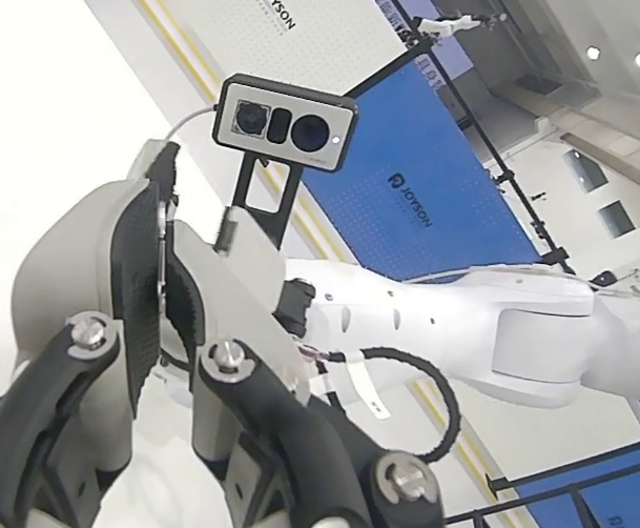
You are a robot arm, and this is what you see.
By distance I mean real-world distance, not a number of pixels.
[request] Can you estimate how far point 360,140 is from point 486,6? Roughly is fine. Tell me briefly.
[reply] Point 486,6 and point 360,140 are 4.7 m apart.
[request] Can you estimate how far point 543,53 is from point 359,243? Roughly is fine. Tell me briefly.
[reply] Point 359,243 and point 543,53 are 5.0 m apart.
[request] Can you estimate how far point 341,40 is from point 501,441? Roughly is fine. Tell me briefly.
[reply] Point 501,441 and point 341,40 are 3.0 m apart.
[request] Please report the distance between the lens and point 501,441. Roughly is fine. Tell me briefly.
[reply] Measured from the camera, point 501,441 is 4.1 m away.
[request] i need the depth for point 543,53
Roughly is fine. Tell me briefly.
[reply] Judging by eye, point 543,53 is 6.9 m from the camera.
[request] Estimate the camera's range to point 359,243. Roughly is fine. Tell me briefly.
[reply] In camera coordinates, point 359,243 has a depth of 3.3 m.
